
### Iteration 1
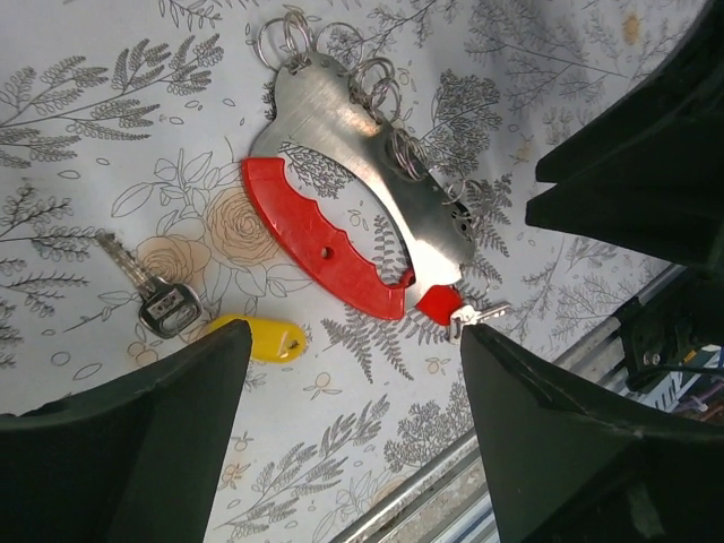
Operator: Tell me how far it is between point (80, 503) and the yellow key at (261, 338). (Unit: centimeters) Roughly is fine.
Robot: It's about 15 cm.
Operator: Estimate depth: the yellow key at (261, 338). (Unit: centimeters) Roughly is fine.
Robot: About 21 cm.
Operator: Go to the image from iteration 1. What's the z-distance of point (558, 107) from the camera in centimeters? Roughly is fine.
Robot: Around 30 cm.
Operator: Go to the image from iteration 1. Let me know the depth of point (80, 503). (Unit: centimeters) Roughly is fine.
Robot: Depth: 6 cm.

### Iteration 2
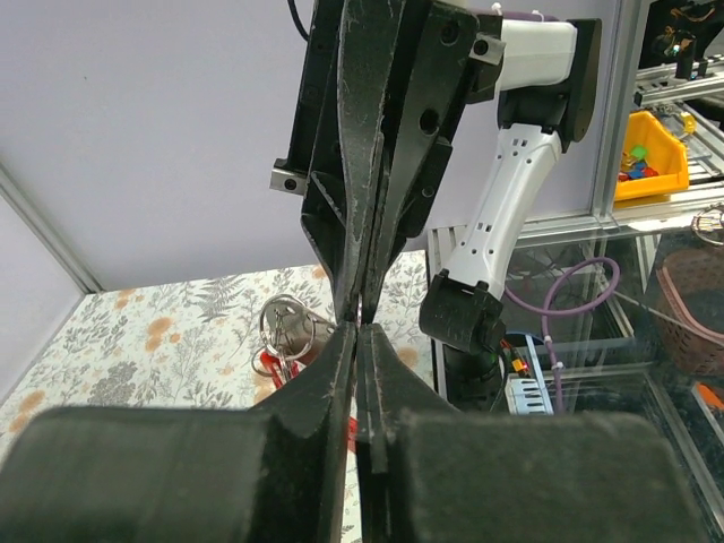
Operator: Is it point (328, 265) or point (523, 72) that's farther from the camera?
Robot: Point (523, 72) is the more distant one.

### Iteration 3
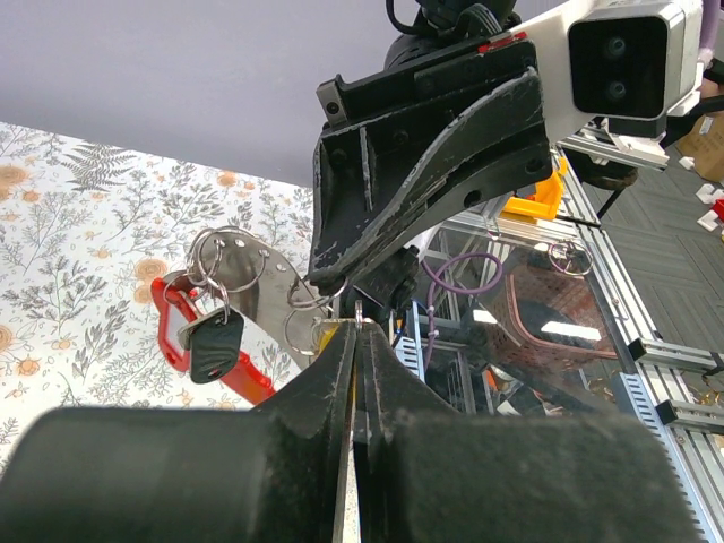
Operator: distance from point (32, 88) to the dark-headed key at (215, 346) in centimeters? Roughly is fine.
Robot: Looks like 77 cm.
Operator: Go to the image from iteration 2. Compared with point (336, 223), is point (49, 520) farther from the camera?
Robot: no

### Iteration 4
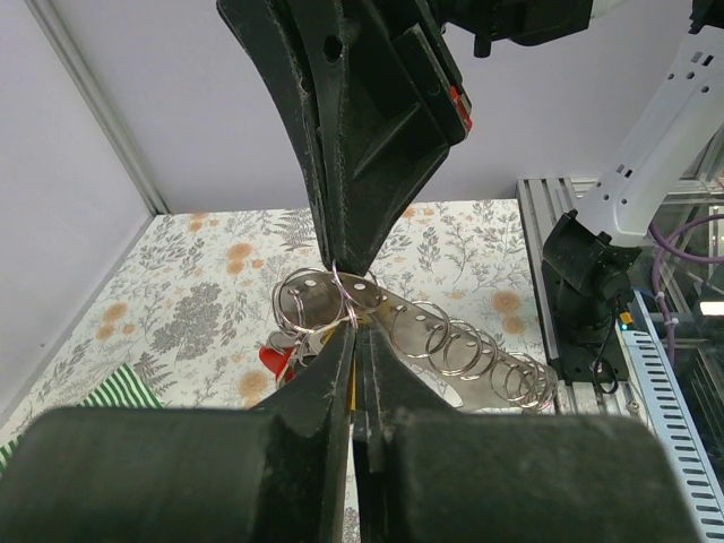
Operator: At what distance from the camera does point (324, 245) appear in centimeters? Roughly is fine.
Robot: That's 16 cm.
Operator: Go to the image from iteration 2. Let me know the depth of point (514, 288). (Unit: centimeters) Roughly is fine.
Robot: Looks like 70 cm.
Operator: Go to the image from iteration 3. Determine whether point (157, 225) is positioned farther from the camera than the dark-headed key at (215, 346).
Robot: yes
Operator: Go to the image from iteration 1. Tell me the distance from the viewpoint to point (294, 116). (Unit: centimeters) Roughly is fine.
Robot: 21 cm, roughly.
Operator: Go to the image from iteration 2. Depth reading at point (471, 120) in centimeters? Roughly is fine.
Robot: Close to 69 cm.
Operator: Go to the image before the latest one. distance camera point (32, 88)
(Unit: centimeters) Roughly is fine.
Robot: The camera is 70 cm from point (32, 88).
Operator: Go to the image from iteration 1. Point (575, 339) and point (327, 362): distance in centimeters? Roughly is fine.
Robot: Straight line: 21 cm.
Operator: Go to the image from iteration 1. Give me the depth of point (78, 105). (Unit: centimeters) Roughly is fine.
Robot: Estimated at 17 cm.
